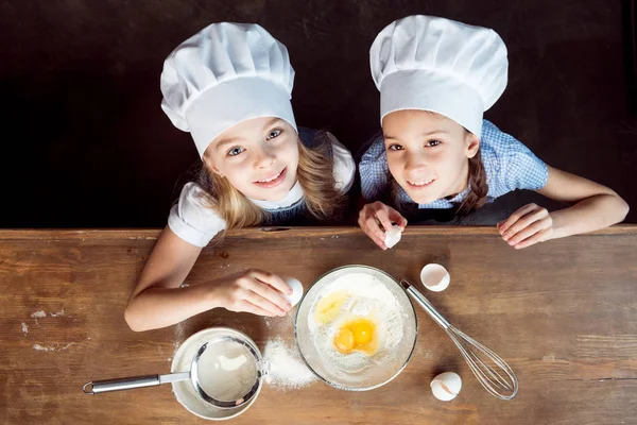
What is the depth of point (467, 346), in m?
1.025
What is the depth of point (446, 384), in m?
0.995
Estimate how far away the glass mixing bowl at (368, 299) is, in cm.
99.5
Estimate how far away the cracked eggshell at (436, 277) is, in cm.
105.3
